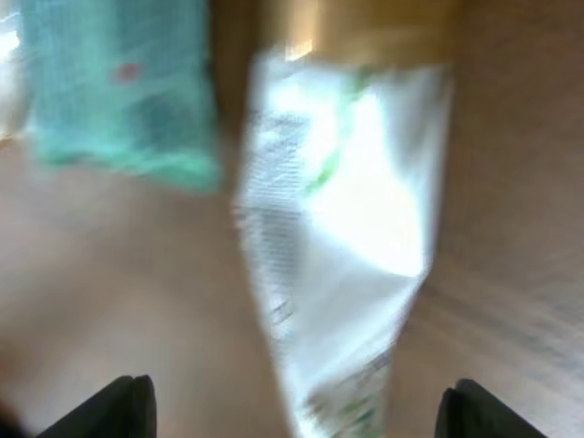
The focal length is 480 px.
Depth of the surface at (191, 214) from the viewer? In cm, please. Number only.
22.1
Of the surface at (338, 16) and the surface at (164, 280), which sits deeper in the scene?
surface at (164, 280)
Which would the camera see as farther away: the surface at (533, 161) or the surface at (176, 349)?
surface at (176, 349)
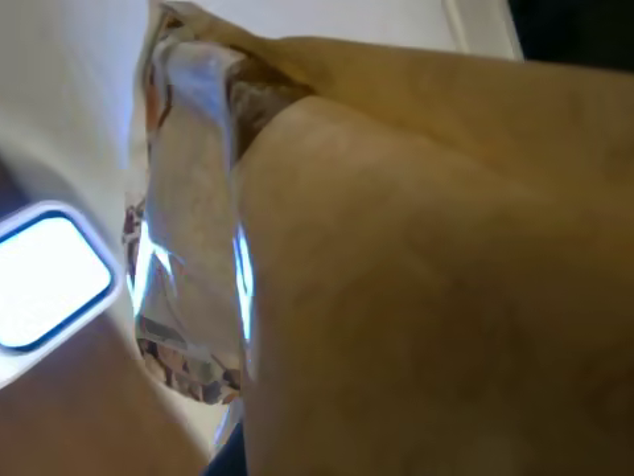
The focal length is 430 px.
Depth of the surface at (31, 156) from the viewer? In cm, please. Number only.
34.3
Which would the camera see as farther away: the surface at (66, 183) or the surface at (48, 310)?
surface at (66, 183)
